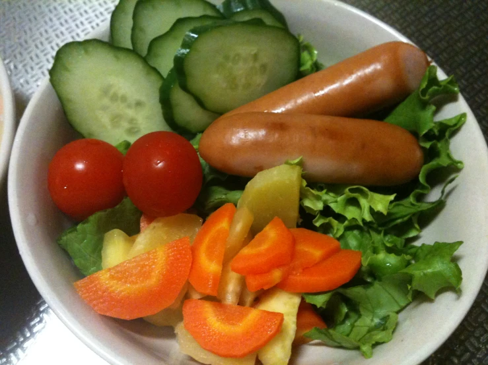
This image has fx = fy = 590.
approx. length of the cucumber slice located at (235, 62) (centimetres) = 5
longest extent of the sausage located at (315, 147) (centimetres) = 8
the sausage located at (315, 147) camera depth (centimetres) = 21
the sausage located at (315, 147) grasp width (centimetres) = 2
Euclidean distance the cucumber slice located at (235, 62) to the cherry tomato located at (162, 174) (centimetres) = 6
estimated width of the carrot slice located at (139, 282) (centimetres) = 2
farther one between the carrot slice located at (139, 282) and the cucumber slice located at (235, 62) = cucumber slice
